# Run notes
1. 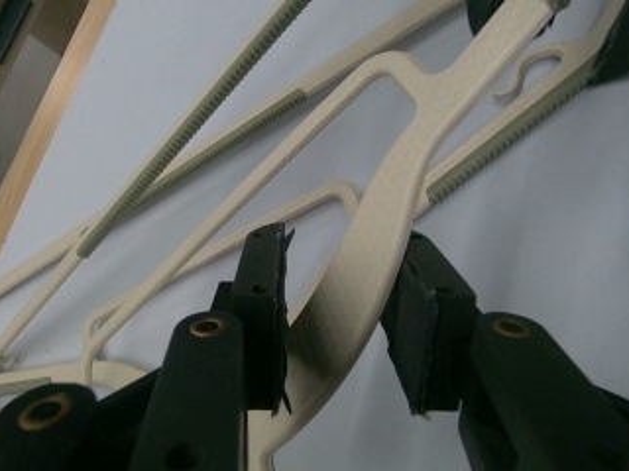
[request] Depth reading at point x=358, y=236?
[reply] 3.1 in
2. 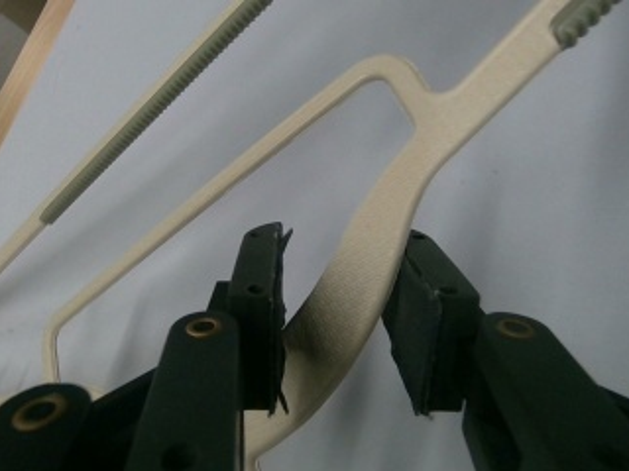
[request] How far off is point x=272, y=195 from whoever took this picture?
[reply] 6.7 in
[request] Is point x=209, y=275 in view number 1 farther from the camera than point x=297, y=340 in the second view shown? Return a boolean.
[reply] true
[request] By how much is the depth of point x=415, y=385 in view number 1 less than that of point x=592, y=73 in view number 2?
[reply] 2.3 in
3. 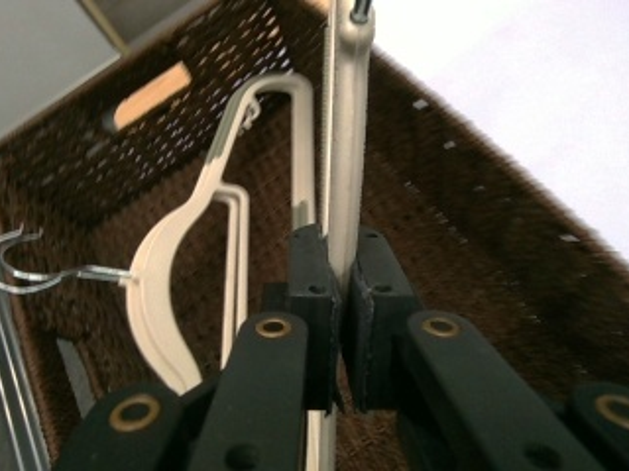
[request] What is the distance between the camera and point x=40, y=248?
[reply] 11.4 in
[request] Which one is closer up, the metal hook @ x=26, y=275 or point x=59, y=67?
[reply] the metal hook @ x=26, y=275
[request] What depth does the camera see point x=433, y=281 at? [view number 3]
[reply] 12.2 in
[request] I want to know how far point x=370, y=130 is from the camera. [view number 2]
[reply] 6.4 in
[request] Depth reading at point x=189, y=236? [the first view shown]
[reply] 8.1 in
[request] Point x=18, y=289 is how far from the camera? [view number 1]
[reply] 10.0 in
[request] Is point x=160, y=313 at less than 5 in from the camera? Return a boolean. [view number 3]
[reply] false
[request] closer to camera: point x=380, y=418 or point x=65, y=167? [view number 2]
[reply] point x=380, y=418
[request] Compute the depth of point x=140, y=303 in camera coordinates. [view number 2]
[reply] 7.0 in
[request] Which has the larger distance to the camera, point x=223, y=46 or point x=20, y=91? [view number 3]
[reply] point x=20, y=91
